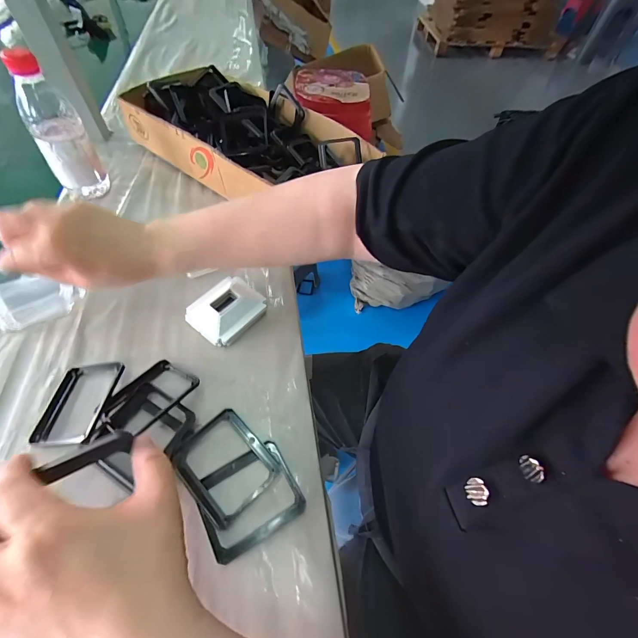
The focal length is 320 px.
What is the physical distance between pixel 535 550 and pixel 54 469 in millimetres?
279

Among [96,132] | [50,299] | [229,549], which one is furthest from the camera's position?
[96,132]

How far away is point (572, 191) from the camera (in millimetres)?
174

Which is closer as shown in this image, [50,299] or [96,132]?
[50,299]

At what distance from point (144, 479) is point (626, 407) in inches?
10.12

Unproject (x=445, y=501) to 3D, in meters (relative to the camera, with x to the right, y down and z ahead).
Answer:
(0.080, 0.116, 0.202)

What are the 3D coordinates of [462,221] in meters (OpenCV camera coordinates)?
(0.103, -0.070, 0.229)

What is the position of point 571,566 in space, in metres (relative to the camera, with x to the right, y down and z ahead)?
(0.119, 0.117, 0.150)

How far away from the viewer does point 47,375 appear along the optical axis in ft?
1.091

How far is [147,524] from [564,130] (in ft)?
1.041

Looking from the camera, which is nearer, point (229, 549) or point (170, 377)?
point (229, 549)

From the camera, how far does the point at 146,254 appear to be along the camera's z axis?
290mm

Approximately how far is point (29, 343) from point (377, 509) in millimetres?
428

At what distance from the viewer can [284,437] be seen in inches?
12.18

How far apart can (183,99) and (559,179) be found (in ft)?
2.047

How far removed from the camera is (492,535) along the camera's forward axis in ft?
0.585

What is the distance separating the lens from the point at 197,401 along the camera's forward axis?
12.81 inches

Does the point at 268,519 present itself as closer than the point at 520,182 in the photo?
No

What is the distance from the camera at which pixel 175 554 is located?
169 millimetres

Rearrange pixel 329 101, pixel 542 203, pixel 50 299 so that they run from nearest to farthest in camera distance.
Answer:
pixel 542 203, pixel 50 299, pixel 329 101

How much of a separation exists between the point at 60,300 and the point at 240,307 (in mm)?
210

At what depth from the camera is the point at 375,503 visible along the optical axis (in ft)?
1.182

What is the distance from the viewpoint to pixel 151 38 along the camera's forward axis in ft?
3.123
